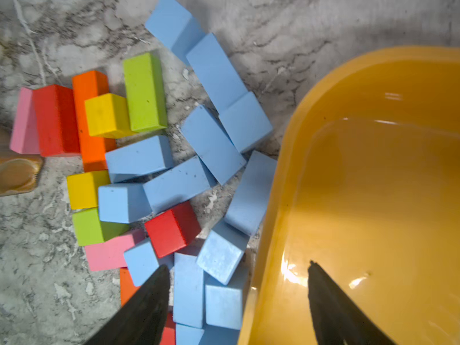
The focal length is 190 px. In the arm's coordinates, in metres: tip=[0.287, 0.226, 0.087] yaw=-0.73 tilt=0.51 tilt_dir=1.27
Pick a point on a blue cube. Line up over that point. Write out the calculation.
Blue cube: pixel (221, 254)
Spot straight below the gripper: (258, 234)
Gap right in the picture ≈ -0.027 m
Gap up in the picture ≈ -0.012 m
Picture right, in the arm's axes = (cos(yaw), sin(yaw)) = (cos(-0.73), sin(-0.73)) = (0.745, -0.667)
Picture up, in the arm's axes = (-sin(yaw), cos(yaw)) = (0.667, 0.745)
Move = gap right × picture right + gap up × picture up = -0.027 × (0.745, -0.667) + (-0.012) × (0.667, 0.745) = (-0.028, 0.009) m
Target = tip + move = (0.287, 0.226) + (-0.028, 0.009) = (0.259, 0.235) m
Distance to move = √((-0.028)² + 0.009²) = 0.029 m
Lined up before the move (within 0.02 m)? 0.029 ≥ 0.02, so no
